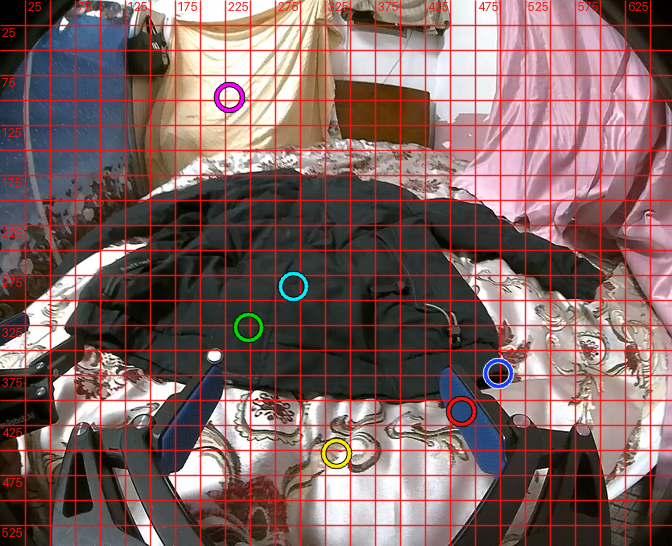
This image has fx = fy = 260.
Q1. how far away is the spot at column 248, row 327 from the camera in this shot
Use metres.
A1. 0.218

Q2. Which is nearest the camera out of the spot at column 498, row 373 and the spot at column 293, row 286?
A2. spot at column 498, row 373

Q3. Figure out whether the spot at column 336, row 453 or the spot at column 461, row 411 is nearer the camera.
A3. spot at column 461, row 411

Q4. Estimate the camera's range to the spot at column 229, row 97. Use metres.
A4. 1.098

